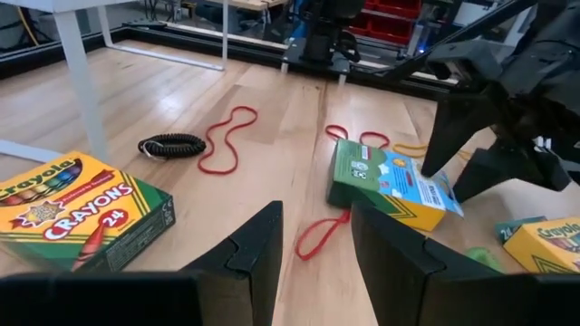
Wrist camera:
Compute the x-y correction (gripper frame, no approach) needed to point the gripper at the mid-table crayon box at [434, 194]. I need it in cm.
The gripper should go 11.2 cm right and 5.4 cm down.
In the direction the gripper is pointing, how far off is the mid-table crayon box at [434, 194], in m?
0.132 m in the pointing direction.
